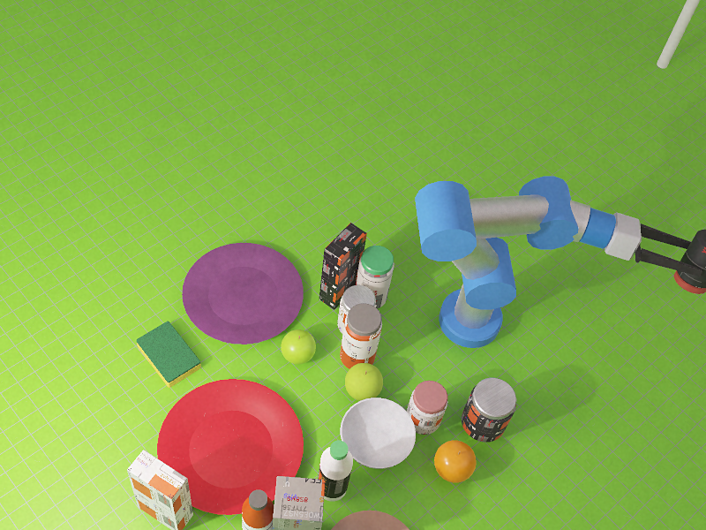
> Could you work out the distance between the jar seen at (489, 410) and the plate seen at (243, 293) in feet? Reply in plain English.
~1.8 ft
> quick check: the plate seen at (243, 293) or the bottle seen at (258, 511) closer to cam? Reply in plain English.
The bottle is closer to the camera.
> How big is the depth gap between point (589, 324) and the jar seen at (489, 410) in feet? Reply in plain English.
It's 0.8 ft deeper.
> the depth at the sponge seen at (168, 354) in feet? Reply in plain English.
About 5.8 ft.
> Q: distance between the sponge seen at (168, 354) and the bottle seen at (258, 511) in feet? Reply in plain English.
Looks like 1.3 ft.
